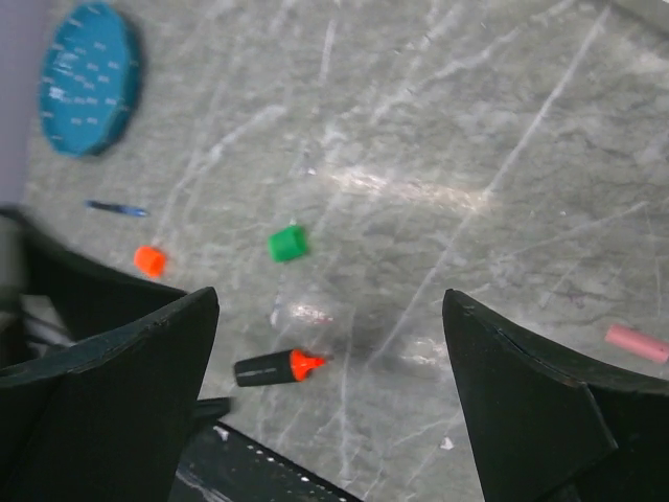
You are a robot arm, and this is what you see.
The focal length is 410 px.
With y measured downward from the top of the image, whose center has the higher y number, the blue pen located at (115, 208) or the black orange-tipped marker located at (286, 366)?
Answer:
The black orange-tipped marker.
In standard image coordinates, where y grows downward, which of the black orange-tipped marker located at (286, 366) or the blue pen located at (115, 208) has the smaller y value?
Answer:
The blue pen.
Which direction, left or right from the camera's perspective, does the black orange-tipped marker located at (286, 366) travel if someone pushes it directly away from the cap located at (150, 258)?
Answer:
Right.
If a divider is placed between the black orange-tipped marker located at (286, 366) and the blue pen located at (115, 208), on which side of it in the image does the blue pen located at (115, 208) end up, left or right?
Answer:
Left.
